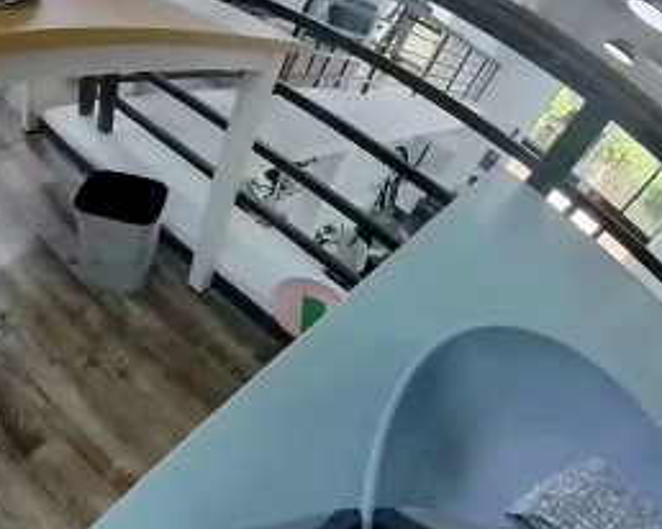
farther from lens, the dark bin @ 121,224 or point 85,83:
Point 85,83.
nearer the camera, point 91,458 or point 170,86:
Point 91,458.
measured distance point 381,342 to the dark bin @ 121,224:
90.3 cm.
point 496,296–point 91,458 distance:
90.7 cm.
point 496,296 distance to camera:
29.8 cm.
